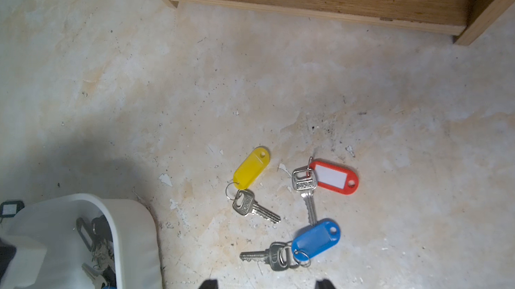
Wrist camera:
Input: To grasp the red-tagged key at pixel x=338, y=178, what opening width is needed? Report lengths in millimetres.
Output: Just about 23 mm.
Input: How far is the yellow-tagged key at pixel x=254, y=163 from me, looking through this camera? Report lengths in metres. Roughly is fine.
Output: The depth is 0.24 m.
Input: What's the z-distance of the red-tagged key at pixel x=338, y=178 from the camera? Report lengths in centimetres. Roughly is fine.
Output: Estimated at 22 cm.
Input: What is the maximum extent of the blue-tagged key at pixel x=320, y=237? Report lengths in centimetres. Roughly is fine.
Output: 5 cm, roughly.
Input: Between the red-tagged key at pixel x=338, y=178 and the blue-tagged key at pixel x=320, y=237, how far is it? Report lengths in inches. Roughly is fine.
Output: Just about 2 in.
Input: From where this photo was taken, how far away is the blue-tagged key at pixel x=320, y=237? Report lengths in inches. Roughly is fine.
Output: It's 9 in away.
